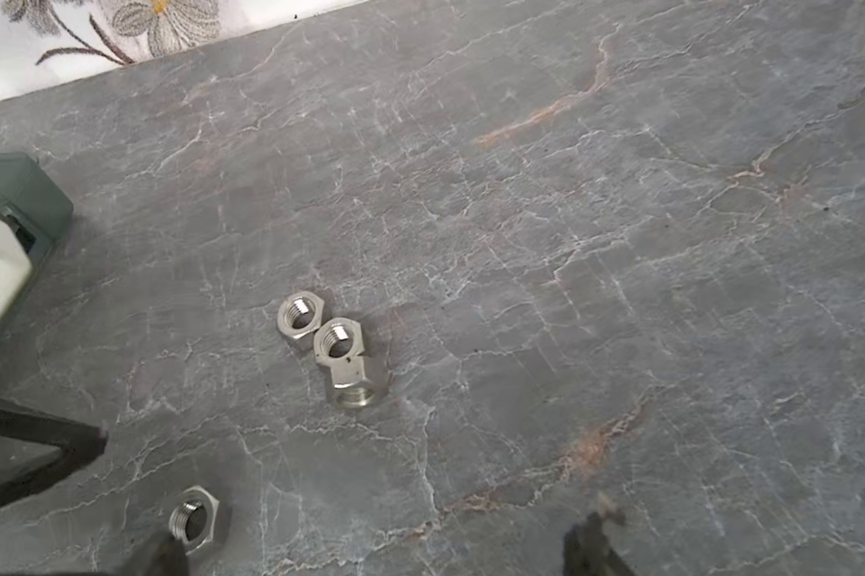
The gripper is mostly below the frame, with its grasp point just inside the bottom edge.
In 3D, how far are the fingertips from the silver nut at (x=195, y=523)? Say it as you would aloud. Sixteen centimetres
